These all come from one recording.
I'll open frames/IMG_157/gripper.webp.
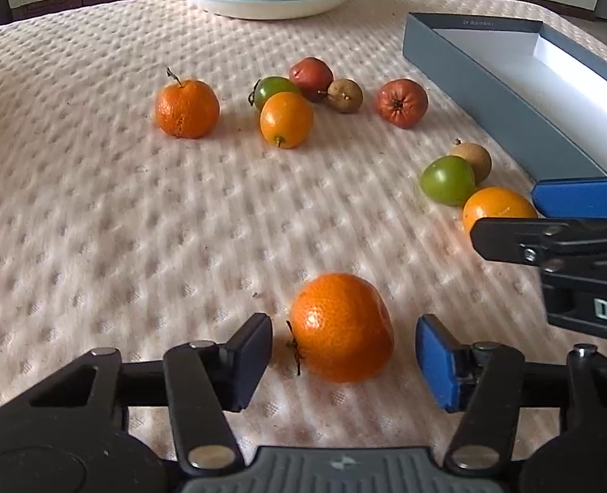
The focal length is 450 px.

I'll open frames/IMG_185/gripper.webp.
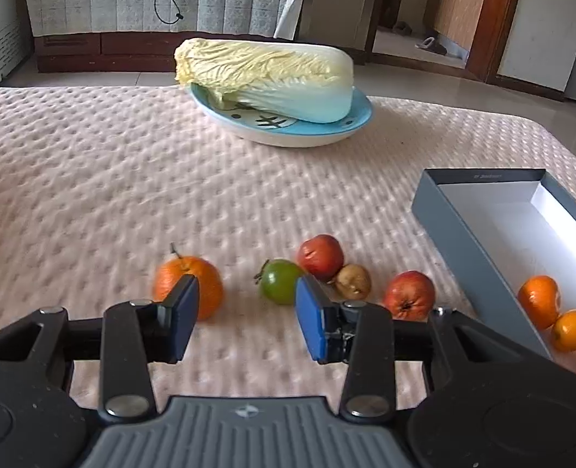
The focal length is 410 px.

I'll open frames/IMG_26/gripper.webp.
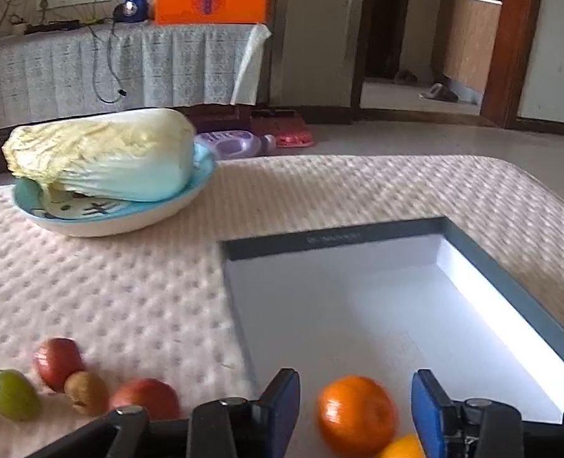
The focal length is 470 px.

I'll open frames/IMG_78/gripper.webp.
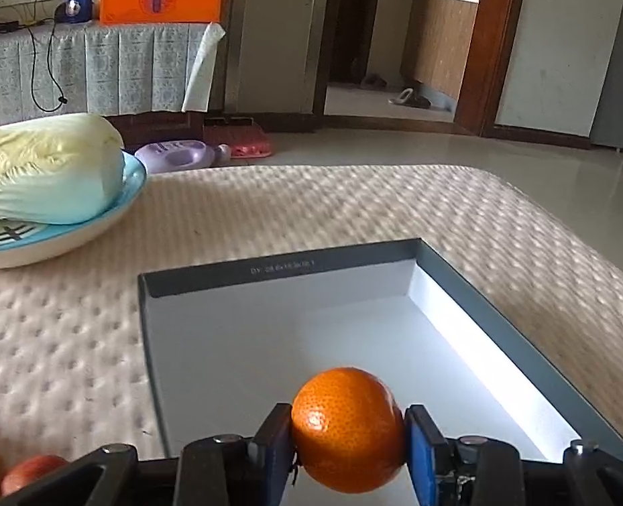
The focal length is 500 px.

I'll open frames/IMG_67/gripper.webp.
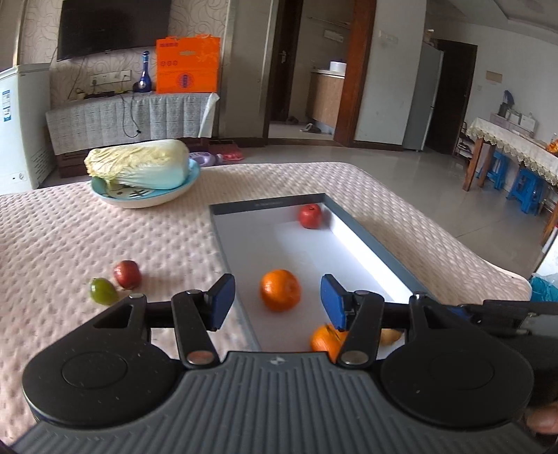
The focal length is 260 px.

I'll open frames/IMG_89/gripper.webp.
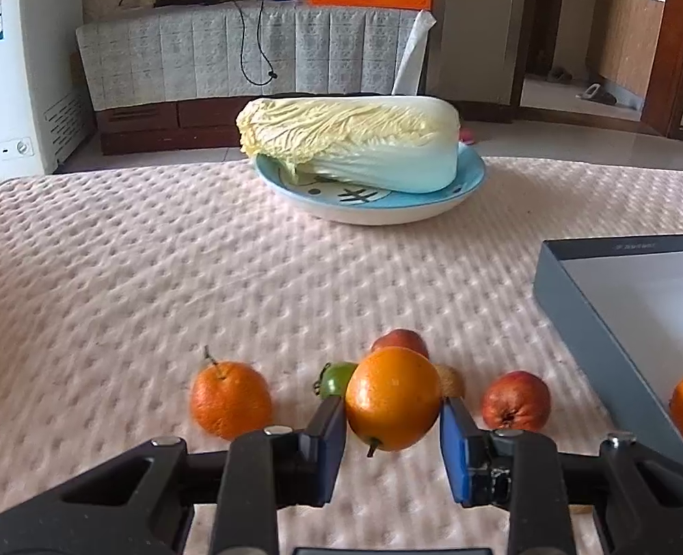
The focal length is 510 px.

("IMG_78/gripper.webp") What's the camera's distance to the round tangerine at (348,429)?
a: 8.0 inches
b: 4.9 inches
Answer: b
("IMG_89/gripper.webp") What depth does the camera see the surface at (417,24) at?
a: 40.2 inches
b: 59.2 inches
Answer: b
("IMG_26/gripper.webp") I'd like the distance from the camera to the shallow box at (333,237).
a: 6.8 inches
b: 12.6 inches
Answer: b
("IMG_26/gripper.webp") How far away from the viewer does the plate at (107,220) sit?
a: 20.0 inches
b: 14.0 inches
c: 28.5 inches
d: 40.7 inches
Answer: b
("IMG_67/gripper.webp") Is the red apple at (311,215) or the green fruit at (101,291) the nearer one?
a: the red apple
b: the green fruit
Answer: b
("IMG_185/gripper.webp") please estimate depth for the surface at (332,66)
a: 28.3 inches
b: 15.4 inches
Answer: b
